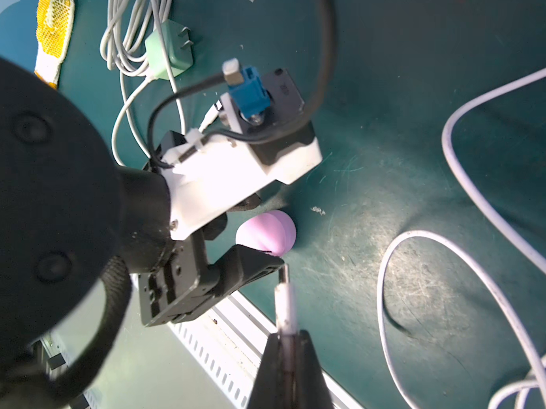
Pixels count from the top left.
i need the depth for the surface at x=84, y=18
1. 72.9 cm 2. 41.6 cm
2
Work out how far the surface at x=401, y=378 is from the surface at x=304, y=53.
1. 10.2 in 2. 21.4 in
1
